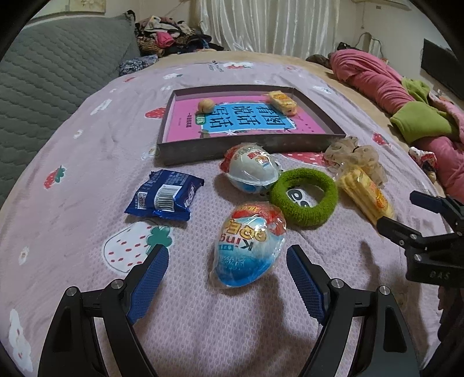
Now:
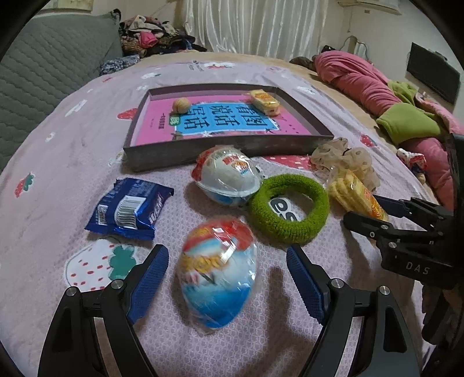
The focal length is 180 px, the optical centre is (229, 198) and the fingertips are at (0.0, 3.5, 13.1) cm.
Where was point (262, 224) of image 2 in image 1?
[280, 208]
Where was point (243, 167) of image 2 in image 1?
[265, 161]
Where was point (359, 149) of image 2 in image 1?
[366, 147]
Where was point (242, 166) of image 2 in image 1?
[264, 160]
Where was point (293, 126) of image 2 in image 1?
[308, 125]
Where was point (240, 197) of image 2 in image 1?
[262, 186]
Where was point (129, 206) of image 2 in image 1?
[167, 193]
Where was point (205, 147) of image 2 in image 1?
[229, 144]
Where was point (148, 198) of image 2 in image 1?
[183, 186]
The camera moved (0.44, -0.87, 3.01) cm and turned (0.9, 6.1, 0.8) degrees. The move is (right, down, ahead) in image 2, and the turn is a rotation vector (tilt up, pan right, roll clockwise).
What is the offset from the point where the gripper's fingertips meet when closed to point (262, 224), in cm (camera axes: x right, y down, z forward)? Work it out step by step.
In image 1: (280, 208)
Lens distortion: small
Without the rotation = (280, 208) rotated by (-0.9, -6.1, -0.8) degrees = (260, 210)
Disparity in y = 210 − 224 = -14 px
Pixels from centre = 210 − 198 = 12 px
Depth = (focal length × move down − pixels from centre × move ahead) / disparity = (180 × (-0.87) − 12 × 3.01) / (-14) = (-156.6 − 36.12) / (-14) = -192.72 / (-14) = 13.8 cm
Right of the camera = (x − centre x) × depth / focal length = (262 − 229) × 13.8 / 180 = 2.5 cm
Down from the camera = (y − centre y) × depth / focal length = (224 − 198) × 13.8 / 180 = 2.0 cm
Offset = (right, down, depth) − fingertips = (2.5, 2.0, 13.8) − (0.0, 3.5, 13.1) = (2.5, -1.5, 0.7) cm
Would closing now pinch that exact spot? maybe
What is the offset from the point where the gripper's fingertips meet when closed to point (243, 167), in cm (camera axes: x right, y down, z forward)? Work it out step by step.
In image 1: (265, 161)
Lens distortion: small
Without the rotation = (265, 161) rotated by (-0.9, -6.1, -0.8) degrees = (245, 164)
Disparity in y = 164 − 167 = -3 px, too small to triangulate
Depth by eye ≈ 14.5 cm
Right of the camera = (x − centre x) × depth / focal length = (243 − 229) × 14.5 / 180 = 1.1 cm
Down from the camera = (y − centre y) × depth / focal length = (167 − 198) × 14.5 / 180 = -2.5 cm
Offset = (right, down, depth) − fingertips = (1.1, -2.5, 14.5) − (0.0, 3.5, 13.1) = (1.1, -6.0, 1.4) cm
Would closing now pinch that exact spot? no
